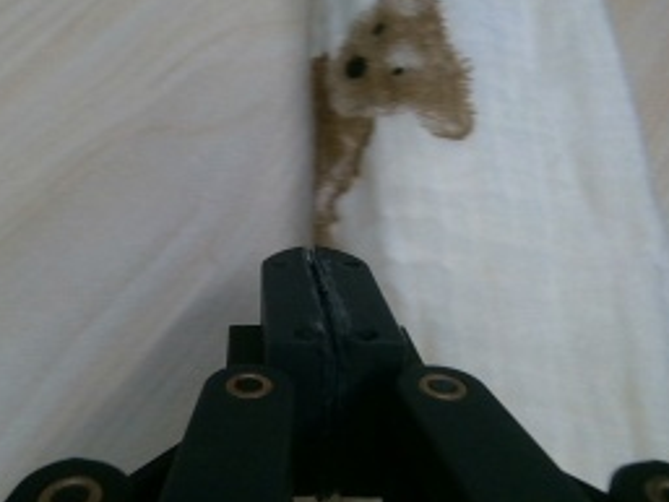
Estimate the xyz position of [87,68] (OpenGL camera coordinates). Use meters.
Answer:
(-0.062, 0.046, -0.135)

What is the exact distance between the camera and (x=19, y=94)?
130 millimetres

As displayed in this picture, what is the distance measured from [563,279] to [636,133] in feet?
0.152

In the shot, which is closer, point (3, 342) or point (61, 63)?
point (3, 342)

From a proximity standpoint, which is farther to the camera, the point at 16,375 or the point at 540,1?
the point at 540,1

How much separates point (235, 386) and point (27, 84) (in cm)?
10.5

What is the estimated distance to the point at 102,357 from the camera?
0.112 m

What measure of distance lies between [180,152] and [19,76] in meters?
0.046

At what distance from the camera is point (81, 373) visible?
0.110 meters

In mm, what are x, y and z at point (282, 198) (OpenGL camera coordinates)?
(-12, 12, -131)

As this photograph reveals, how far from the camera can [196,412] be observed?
6.5 centimetres

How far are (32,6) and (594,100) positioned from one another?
0.480 ft

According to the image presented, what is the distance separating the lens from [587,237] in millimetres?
137

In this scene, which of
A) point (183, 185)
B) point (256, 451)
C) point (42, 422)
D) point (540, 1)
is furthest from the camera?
point (540, 1)

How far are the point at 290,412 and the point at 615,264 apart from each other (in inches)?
3.91

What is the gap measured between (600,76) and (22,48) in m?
0.147

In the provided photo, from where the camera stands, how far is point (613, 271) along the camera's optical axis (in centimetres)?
13.6

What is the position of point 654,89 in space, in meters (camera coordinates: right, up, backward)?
(0.081, 0.041, -0.158)

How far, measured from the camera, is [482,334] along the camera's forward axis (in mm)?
104

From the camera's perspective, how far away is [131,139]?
0.130m

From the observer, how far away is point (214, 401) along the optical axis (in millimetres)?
67

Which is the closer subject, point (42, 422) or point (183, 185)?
point (42, 422)

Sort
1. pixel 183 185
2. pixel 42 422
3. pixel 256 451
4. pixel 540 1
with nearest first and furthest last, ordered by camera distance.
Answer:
pixel 256 451, pixel 42 422, pixel 183 185, pixel 540 1
